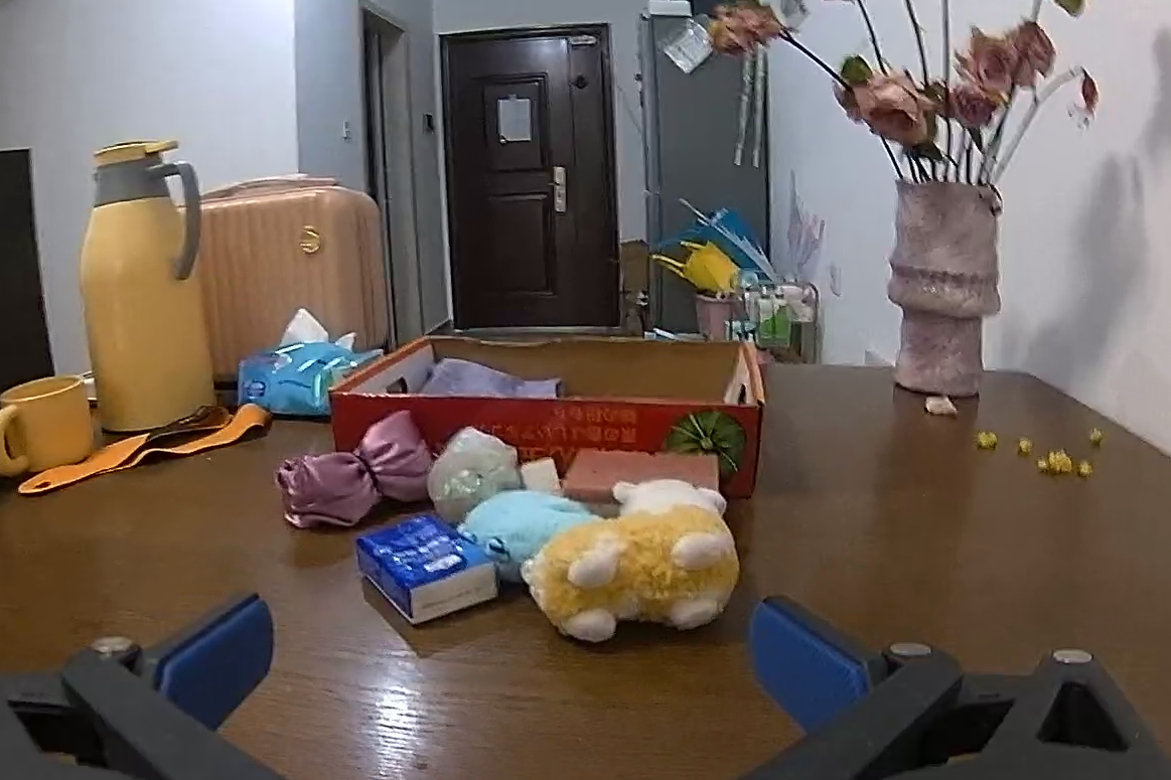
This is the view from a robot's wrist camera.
1. Would pushing the blue tissue pack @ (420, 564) to the left, as seen from the camera, move it toward the yellow plush @ (666, 560)?
No.
2. If I crop a thin strip at a time from the right side, which of the yellow plush @ (666, 560) or the blue tissue pack stays in the picture longer?
The blue tissue pack.
